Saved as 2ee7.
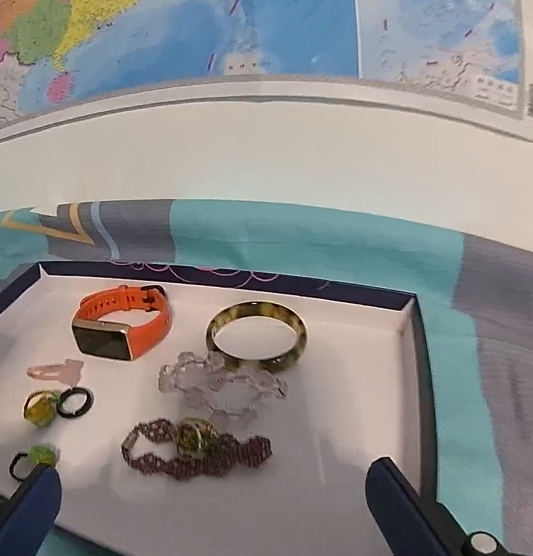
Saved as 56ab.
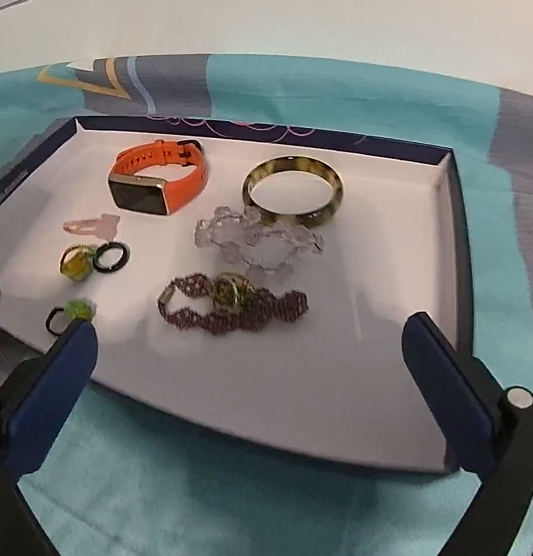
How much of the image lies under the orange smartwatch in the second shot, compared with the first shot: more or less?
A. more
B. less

A.

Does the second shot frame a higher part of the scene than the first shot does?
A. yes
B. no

B.

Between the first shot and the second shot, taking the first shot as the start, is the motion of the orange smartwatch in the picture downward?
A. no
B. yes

A.

